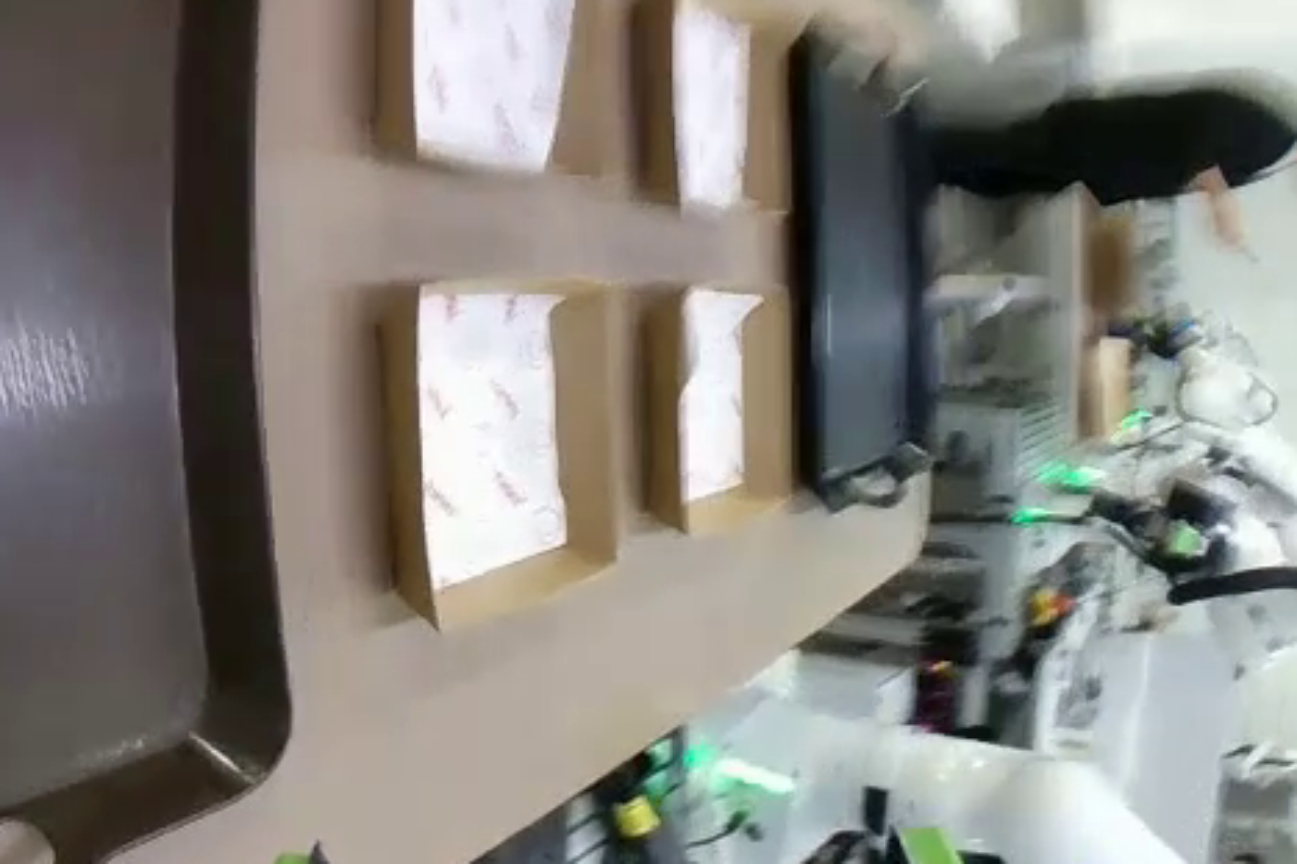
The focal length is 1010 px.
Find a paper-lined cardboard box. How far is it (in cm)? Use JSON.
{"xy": [720, 459], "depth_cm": 66.0}
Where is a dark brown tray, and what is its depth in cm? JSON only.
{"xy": [23, 601], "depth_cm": 27.9}
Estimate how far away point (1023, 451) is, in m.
2.382
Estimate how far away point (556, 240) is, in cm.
50.4
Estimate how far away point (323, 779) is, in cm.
39.6
